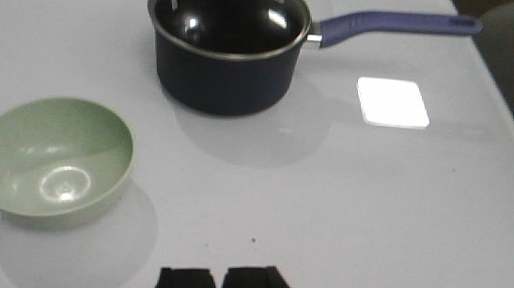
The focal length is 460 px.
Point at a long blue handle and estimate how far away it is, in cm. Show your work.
Pixel: (337, 29)
Edges: (321, 31), (474, 18)
Size in the image = √((474 - 321)² + (31 - 18)²) = 154 px
True size ≈ 15.5 cm
Depth = focal length · true size / size in the image = 460 · 15.5 / 154 = 46.3 cm
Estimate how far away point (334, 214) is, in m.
0.441
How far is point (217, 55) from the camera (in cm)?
43.6
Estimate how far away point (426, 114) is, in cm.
54.0
